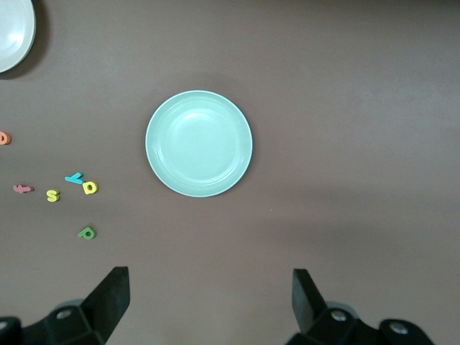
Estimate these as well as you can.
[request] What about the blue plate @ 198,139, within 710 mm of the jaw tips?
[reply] Yes
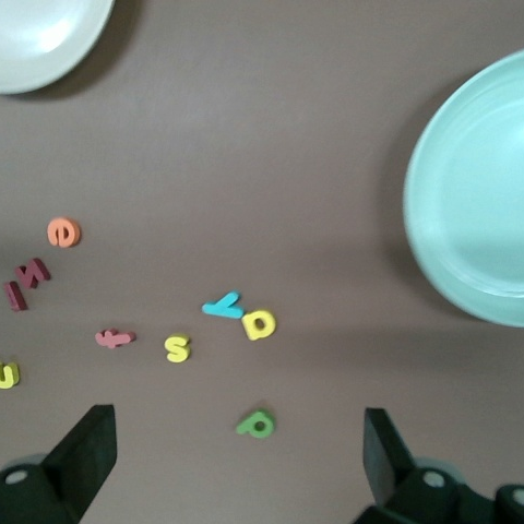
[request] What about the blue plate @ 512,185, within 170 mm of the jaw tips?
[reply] No
